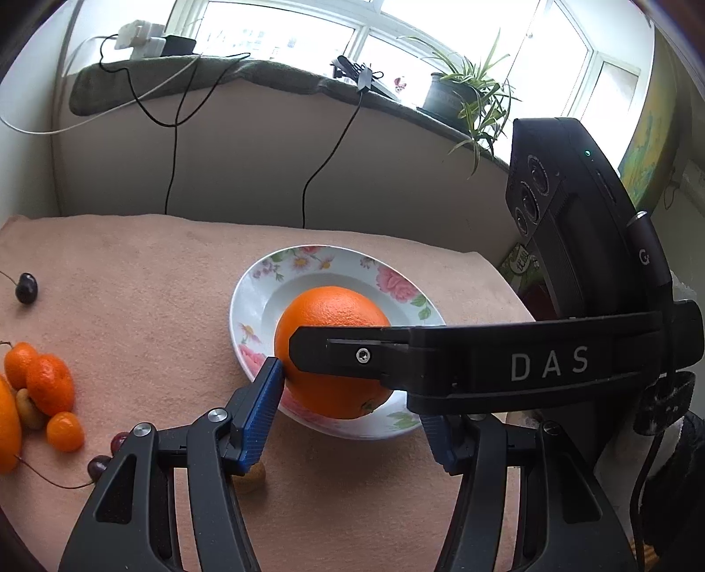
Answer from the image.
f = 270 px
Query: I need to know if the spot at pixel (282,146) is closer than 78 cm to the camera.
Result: Yes.
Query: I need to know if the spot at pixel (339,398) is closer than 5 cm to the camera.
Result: No.
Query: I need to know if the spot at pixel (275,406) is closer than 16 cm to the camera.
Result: Yes.
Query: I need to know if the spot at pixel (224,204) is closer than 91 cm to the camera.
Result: Yes.
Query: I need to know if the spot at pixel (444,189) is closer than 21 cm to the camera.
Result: No.
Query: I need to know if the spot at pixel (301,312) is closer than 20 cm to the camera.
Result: Yes.
